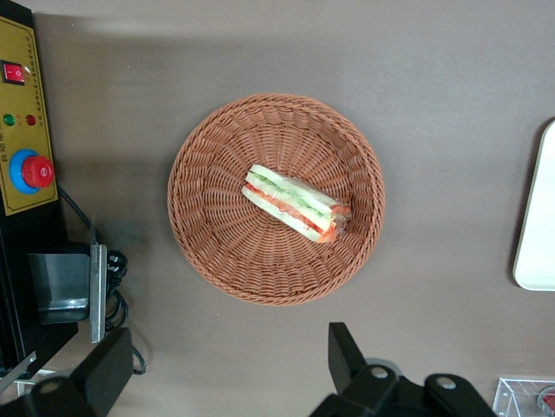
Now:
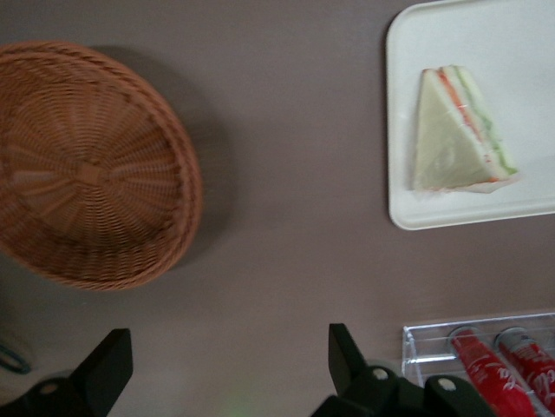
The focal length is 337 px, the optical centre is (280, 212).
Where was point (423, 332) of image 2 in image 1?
[517, 385]
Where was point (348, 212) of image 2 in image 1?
[476, 266]
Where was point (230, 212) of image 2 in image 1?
[377, 251]
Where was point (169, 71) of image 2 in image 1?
[364, 130]
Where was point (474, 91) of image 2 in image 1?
out of view
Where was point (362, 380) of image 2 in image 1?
on the gripper
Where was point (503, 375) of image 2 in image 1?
out of view
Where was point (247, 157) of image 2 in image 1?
[406, 207]
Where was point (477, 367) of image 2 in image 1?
out of view
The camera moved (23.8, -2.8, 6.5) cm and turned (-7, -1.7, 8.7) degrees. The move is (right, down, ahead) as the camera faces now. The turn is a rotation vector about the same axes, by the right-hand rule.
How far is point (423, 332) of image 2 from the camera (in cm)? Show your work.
Same point in image 1: (517, 385)
Lens distortion: small
With the camera's turn undone = (517, 385) rotated by (7, 1.7, -8.7) degrees = (541, 302)
Parallax in x = 541 - 423 = 118 px
Pixels from centre = 541 - 280 = 261 px
Depth = (focal length * move right - pixels from centre * move ahead) / parallax = (337 * 23.8 - 261 * 6.5) / 118 = (8020.6 - 1696.5) / 118 = 6324.1 / 118 = 53.6 cm
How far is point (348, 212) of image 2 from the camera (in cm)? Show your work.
Same point in image 1: (476, 266)
Lens distortion: small
With the camera's turn undone = (476, 266) rotated by (7, 1.7, -8.7) degrees = (491, 194)
Parallax in x = 491 - 348 = 143 px
Pixels from centre = 491 - 280 = 211 px
Depth = (focal length * move right - pixels from centre * move ahead) / parallax = (337 * 23.8 - 211 * 6.5) / 143 = (8020.6 - 1371.5) / 143 = 6649.1 / 143 = 46.5 cm
